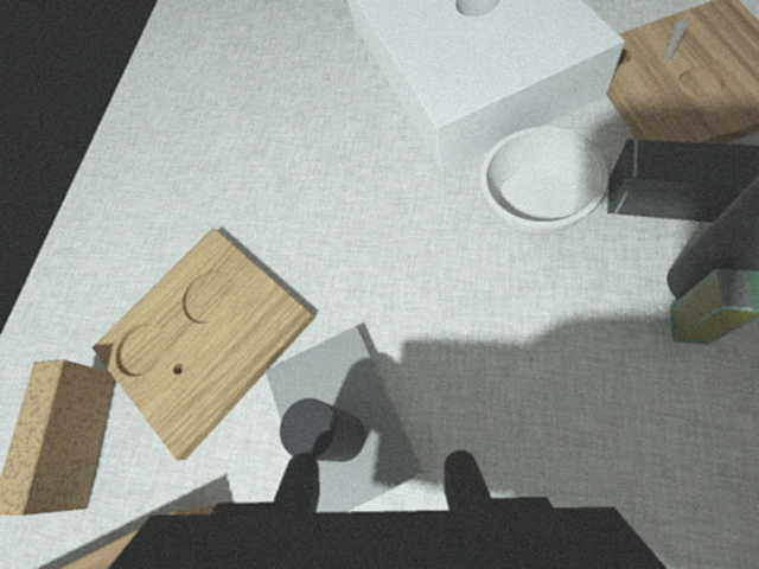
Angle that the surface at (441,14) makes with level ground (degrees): 0
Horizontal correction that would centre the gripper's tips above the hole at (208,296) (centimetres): 16
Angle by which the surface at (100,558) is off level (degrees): 0
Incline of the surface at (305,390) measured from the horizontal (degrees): 0
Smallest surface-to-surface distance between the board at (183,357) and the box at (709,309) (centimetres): 19
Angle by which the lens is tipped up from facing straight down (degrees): 26
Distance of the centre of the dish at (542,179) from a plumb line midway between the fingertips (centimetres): 17
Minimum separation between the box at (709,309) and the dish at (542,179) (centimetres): 6
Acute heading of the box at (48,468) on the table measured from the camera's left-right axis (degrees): 89
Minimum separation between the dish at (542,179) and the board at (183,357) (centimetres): 12
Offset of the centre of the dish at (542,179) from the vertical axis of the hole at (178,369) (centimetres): 24
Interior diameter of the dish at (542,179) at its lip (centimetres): 6
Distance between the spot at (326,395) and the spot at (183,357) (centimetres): 10
